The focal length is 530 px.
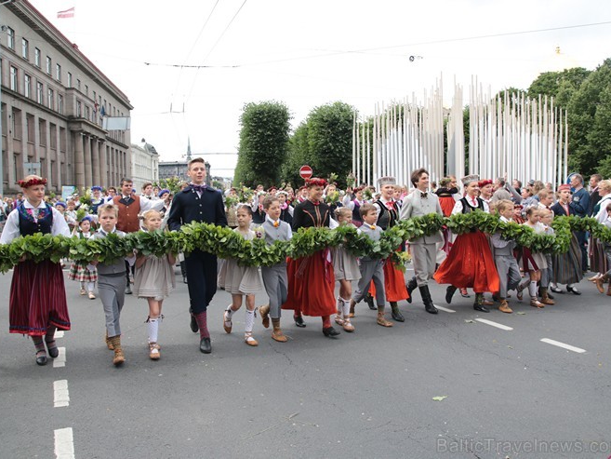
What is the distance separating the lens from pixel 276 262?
6.81m

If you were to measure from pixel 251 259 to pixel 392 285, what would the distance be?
2.53 metres

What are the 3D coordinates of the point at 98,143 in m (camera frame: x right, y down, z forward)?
(-26.69, -11.01, 68.04)

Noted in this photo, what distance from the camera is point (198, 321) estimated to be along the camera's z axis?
6685 millimetres

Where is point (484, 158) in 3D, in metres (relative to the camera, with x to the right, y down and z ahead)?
(7.71, -3.05, 22.97)

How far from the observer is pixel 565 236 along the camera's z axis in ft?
30.0

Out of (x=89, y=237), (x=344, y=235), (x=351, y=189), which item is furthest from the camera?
(x=351, y=189)

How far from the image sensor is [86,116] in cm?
6460

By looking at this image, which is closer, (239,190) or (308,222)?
(308,222)

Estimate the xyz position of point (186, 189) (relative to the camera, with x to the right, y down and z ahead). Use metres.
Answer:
(-1.59, -0.54, 7.09)

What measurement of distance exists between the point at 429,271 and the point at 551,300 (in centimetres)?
250

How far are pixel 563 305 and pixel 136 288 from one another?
709 cm

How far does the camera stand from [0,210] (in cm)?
2213

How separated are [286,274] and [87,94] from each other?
66.8m

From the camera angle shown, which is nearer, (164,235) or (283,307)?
(164,235)

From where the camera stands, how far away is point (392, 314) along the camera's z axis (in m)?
8.20

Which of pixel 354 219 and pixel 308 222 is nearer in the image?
pixel 308 222

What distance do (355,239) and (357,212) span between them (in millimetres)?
8209

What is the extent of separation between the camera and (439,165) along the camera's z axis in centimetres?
2350

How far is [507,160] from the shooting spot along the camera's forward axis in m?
22.8

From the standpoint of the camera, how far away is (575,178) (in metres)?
13.3

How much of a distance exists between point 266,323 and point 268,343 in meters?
0.64

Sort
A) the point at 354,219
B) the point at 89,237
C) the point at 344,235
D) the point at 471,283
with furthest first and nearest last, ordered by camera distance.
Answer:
the point at 354,219, the point at 471,283, the point at 344,235, the point at 89,237
